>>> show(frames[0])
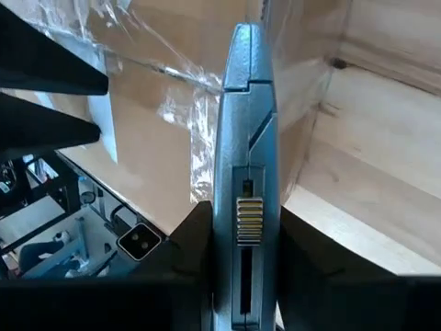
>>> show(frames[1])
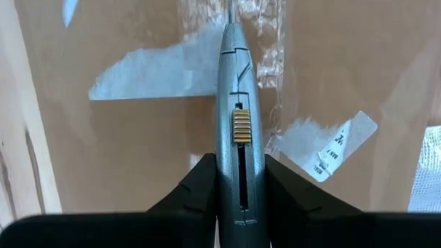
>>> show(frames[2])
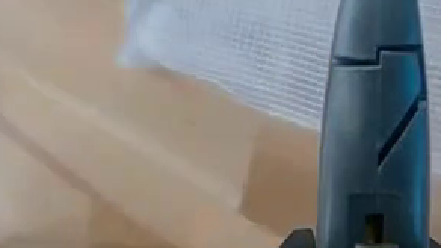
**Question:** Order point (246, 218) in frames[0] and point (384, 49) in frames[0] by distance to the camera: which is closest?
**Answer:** point (246, 218) in frames[0]

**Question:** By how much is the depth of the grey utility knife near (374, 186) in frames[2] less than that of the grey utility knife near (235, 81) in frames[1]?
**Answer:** 1.0 inches

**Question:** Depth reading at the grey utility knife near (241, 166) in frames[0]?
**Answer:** ~3.1 inches

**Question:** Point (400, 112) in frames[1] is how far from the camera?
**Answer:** ~4.8 inches

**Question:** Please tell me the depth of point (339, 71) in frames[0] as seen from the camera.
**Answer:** ~7.0 inches

